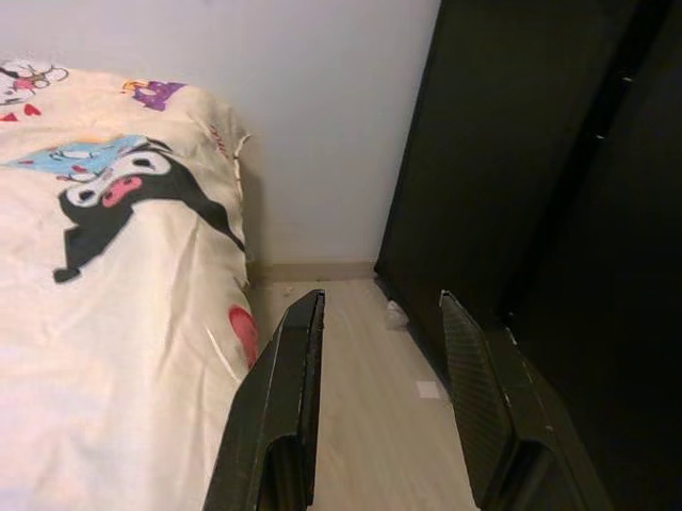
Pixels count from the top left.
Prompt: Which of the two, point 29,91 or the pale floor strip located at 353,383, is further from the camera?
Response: The pale floor strip located at 353,383.

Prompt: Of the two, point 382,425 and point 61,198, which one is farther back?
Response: Point 382,425.

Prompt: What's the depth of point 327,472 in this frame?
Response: 769 millimetres.

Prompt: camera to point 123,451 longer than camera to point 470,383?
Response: Yes.

